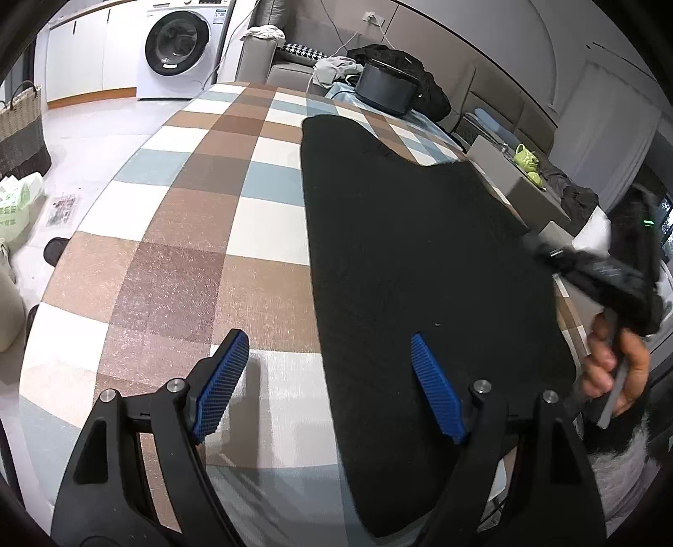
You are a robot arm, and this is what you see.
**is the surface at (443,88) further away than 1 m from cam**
yes

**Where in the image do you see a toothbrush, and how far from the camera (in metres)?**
I'd need a view that shows the toothbrush, and this one doesn't.

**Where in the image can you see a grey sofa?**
(289,67)

